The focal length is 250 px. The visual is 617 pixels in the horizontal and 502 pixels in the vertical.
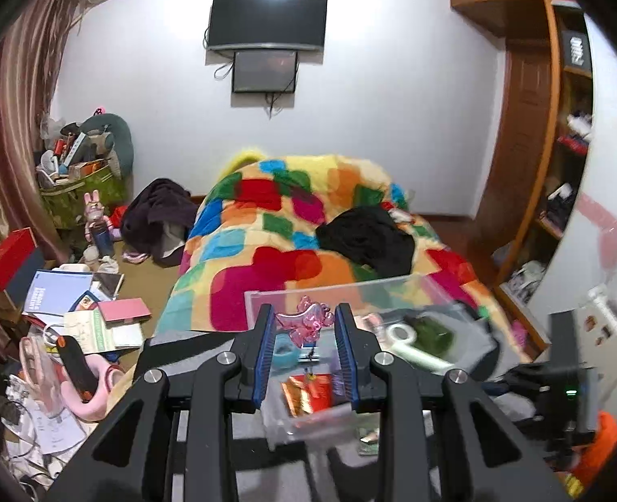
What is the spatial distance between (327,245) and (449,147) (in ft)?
5.954

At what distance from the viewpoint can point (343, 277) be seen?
54.7cm

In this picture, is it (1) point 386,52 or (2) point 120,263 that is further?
(1) point 386,52

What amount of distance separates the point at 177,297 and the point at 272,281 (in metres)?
0.221

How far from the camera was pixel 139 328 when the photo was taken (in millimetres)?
544

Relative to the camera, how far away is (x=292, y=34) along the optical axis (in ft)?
3.673

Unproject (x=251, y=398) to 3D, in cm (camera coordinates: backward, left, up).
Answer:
(-6.3, 1.7, -4.4)

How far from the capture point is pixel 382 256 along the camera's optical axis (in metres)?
0.726

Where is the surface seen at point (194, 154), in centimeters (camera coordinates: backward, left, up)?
(-150.2, 78.6, 66.8)

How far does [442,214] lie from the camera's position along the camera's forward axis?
7.199ft

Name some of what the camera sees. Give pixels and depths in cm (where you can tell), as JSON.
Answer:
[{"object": "clear plastic bin", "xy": [347, 289]}, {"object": "pink translucent charm", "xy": [305, 322], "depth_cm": 12.5}]

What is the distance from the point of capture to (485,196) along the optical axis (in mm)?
1954

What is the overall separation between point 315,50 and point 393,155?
3.263 feet

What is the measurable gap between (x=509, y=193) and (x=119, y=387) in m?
2.632

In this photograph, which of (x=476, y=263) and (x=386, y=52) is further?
(x=476, y=263)

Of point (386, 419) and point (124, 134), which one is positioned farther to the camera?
point (124, 134)

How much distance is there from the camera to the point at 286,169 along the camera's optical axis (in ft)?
2.896

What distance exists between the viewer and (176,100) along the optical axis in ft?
4.121
